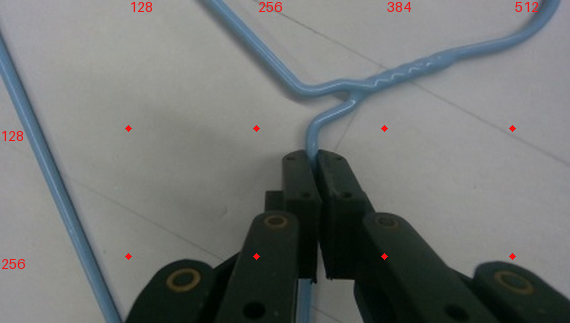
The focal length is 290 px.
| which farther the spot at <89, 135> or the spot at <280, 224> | spot at <89, 135> |
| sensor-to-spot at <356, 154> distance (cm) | 10.8 |
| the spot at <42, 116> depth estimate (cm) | 11.1 |
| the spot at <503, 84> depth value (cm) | 10.4 |
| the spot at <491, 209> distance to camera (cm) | 10.8 |
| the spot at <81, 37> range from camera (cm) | 10.8 |
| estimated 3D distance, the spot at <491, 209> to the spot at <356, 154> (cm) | 5.4 |
